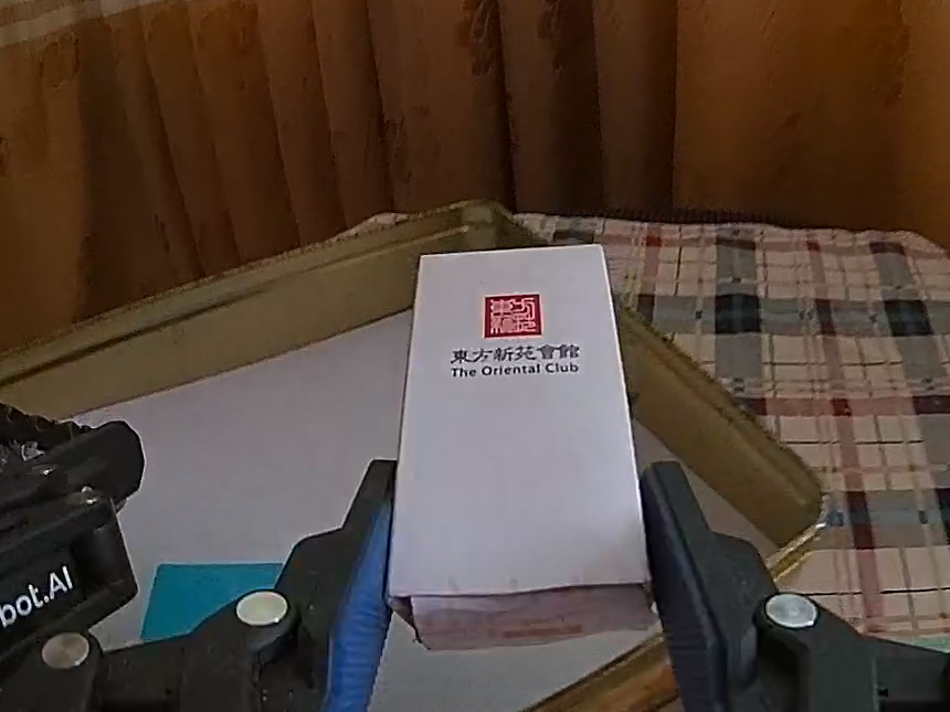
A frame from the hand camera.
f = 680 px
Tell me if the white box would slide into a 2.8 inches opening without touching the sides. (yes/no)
Yes
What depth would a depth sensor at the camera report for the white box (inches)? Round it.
Roughly 4 inches
